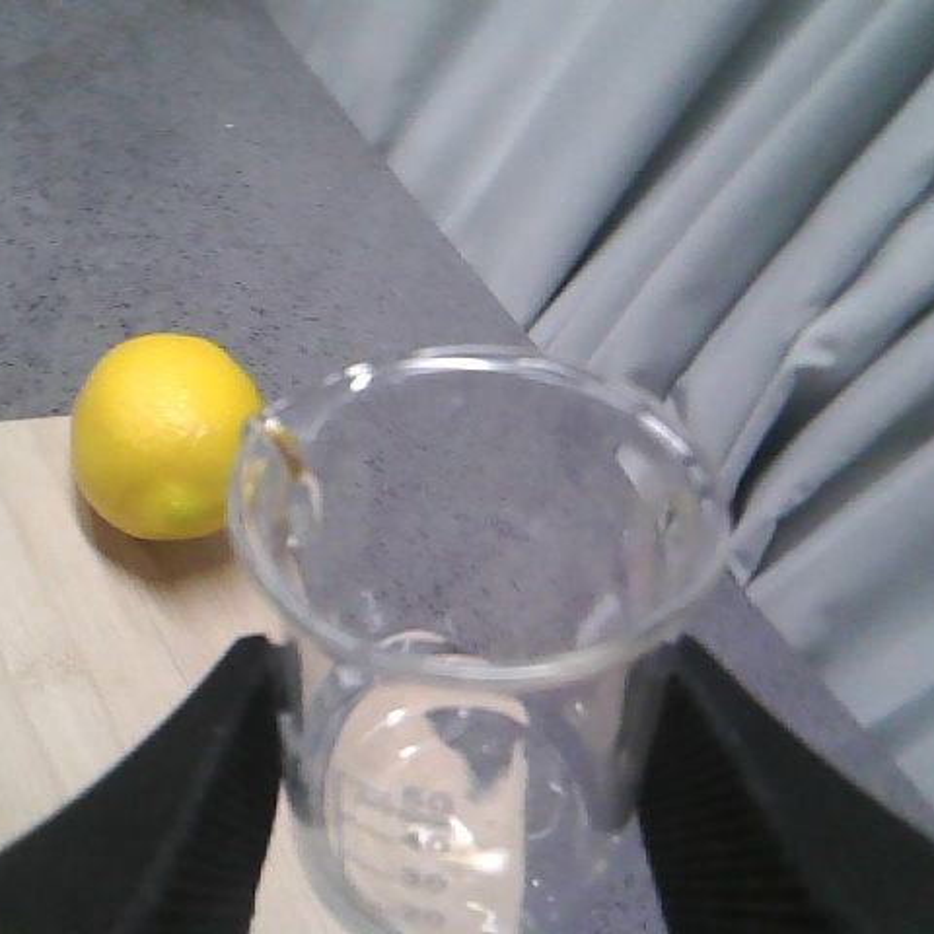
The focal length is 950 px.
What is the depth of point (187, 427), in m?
0.303
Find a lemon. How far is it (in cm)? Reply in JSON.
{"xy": [166, 399], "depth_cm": 30.6}
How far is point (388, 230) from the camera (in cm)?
65.9
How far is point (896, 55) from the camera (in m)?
0.494
